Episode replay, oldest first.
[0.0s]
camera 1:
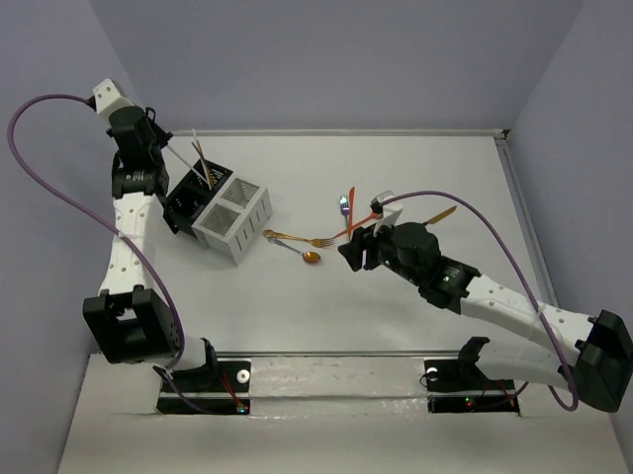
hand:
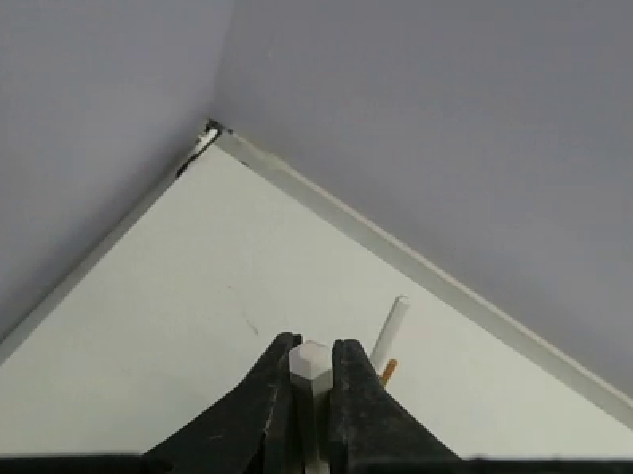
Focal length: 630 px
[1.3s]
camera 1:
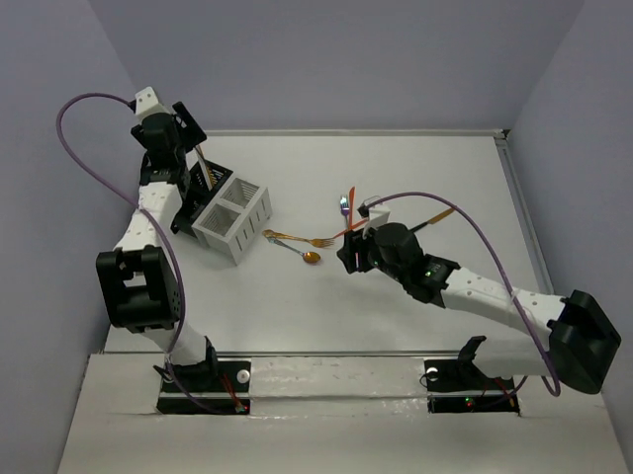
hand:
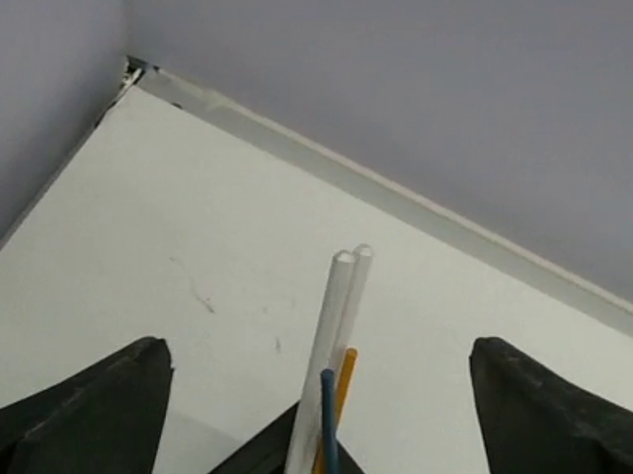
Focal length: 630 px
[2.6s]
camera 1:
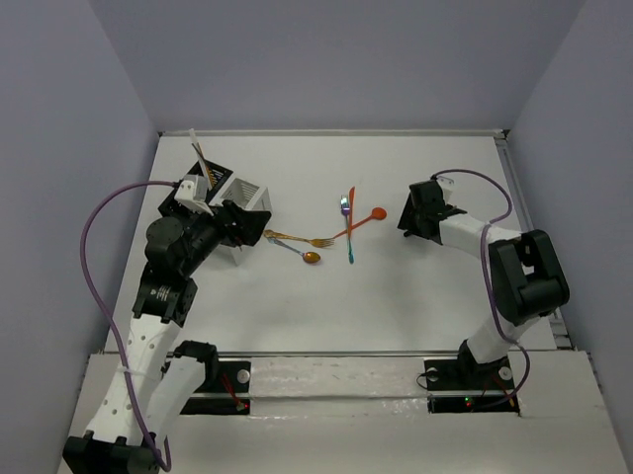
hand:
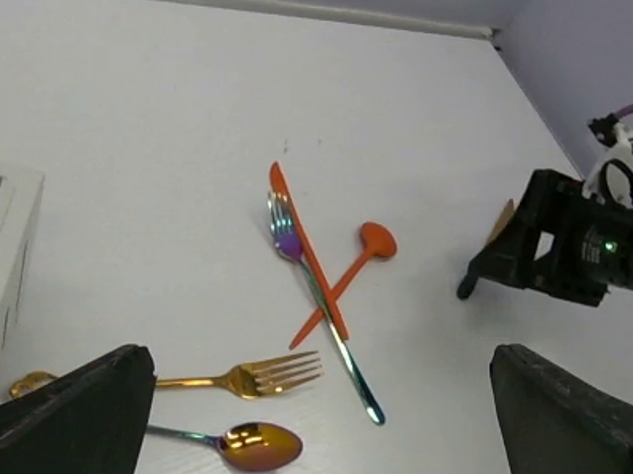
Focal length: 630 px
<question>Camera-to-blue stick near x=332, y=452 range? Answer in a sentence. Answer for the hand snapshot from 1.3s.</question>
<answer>The blue stick near x=332, y=452 lies at roughly 23.4 centimetres from the camera.</answer>
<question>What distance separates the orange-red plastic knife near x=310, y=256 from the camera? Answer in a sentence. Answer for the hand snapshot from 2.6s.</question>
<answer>Seen from the camera, the orange-red plastic knife near x=310, y=256 lies at a depth of 53.1 centimetres.</answer>
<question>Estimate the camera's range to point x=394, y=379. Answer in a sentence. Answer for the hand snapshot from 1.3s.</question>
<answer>Point x=394, y=379 sits 41.9 centimetres from the camera.</answer>
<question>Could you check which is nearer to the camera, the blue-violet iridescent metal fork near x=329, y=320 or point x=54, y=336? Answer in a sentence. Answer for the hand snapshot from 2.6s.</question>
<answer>Measured from the camera, the closer of the blue-violet iridescent metal fork near x=329, y=320 and point x=54, y=336 is point x=54, y=336.</answer>
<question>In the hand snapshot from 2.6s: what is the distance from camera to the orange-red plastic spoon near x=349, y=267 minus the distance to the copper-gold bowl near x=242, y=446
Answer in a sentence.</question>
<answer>The distance from the camera to the orange-red plastic spoon near x=349, y=267 minus the distance to the copper-gold bowl near x=242, y=446 comes out to 14.4 centimetres.</answer>
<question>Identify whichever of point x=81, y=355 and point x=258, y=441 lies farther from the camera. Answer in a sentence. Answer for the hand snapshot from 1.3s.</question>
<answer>Between point x=81, y=355 and point x=258, y=441, the object deeper in the scene is point x=81, y=355.</answer>
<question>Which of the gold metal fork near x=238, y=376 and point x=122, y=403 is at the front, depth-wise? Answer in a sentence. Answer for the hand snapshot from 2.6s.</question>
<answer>Looking at the gold metal fork near x=238, y=376 and point x=122, y=403, what sits nearer the lens is point x=122, y=403.</answer>
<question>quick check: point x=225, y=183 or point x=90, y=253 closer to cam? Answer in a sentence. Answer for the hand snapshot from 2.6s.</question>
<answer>Comparing point x=225, y=183 with point x=90, y=253, the nearer to the camera is point x=90, y=253.</answer>
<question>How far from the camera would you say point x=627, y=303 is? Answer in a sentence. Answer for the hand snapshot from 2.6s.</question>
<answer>Along the camera's viewing axis, point x=627, y=303 is 72.4 centimetres out.</answer>
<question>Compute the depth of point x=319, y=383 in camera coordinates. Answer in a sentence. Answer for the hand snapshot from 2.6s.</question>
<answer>The range from the camera to point x=319, y=383 is 47.1 centimetres.</answer>
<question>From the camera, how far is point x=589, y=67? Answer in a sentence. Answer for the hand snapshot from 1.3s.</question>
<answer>The distance between the lens and point x=589, y=67 is 36.8 centimetres.</answer>
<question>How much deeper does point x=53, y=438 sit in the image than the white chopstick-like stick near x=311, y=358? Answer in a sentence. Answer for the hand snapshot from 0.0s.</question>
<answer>The depth offset of point x=53, y=438 relative to the white chopstick-like stick near x=311, y=358 is 30.0 centimetres.</answer>
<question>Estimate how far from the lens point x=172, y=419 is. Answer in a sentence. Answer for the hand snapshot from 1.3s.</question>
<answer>In camera coordinates, point x=172, y=419 has a depth of 37.1 centimetres.</answer>
